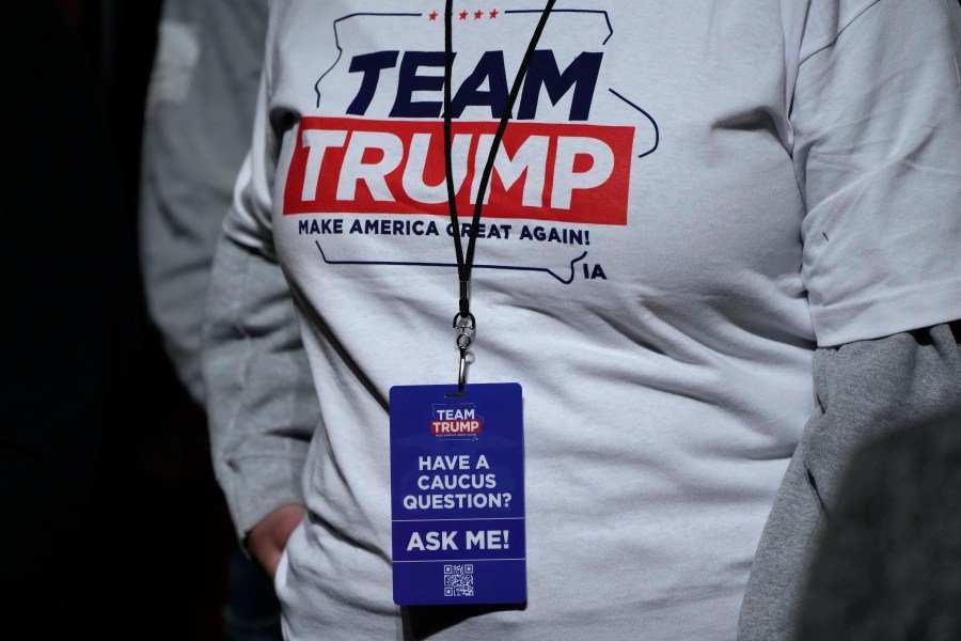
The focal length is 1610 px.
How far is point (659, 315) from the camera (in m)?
0.987
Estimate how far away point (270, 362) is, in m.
1.258
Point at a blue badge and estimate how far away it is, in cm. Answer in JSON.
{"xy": [457, 494], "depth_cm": 100.6}
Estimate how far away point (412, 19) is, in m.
1.061
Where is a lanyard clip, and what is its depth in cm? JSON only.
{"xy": [463, 344], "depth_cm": 100.4}
